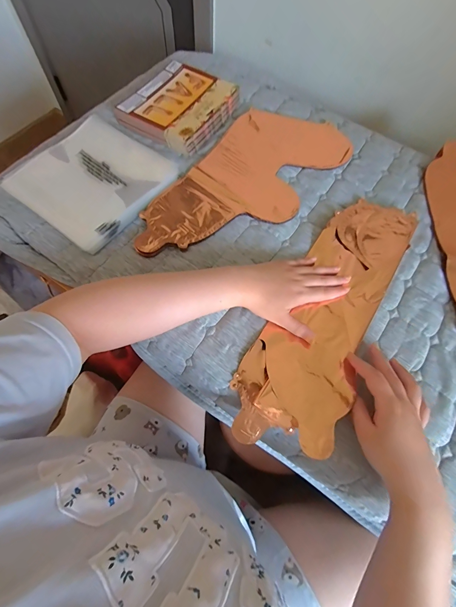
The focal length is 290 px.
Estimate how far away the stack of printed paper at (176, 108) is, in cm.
57.9
